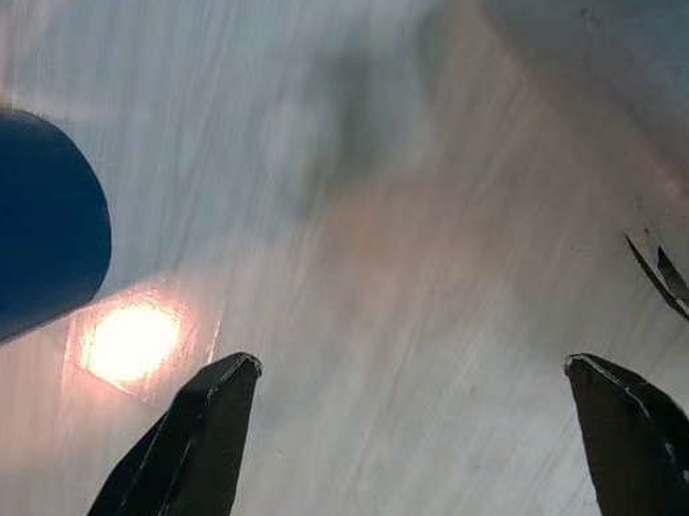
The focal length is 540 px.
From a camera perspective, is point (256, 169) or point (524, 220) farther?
point (256, 169)

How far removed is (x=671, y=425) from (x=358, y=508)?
1.733 ft

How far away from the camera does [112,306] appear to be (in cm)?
58.8

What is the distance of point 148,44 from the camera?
0.490m

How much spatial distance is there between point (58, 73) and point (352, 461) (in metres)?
0.472

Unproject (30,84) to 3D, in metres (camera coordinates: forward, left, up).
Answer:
(0.545, 0.304, 0.168)

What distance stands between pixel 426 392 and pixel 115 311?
34.2 cm

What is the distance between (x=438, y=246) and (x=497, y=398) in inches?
5.72

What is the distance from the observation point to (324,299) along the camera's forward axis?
0.498 meters

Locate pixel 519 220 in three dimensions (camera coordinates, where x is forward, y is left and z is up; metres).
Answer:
(0.419, -0.138, 0.030)

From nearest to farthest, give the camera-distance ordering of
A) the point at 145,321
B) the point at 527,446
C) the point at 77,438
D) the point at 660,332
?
the point at 660,332 → the point at 527,446 → the point at 145,321 → the point at 77,438

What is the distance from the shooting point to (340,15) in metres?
0.426

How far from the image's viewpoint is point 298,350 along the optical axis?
1.715 ft

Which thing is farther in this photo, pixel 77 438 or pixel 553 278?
pixel 77 438

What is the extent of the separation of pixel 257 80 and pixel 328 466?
1.241 ft

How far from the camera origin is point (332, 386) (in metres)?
0.520

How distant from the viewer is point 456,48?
402mm

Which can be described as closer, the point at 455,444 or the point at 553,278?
the point at 553,278

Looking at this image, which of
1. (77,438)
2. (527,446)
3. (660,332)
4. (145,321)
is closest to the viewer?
(660,332)

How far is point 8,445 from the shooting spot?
730 millimetres

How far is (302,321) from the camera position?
0.513 meters

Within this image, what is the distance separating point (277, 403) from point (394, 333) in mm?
154

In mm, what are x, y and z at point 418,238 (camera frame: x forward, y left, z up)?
(452, -62, 16)
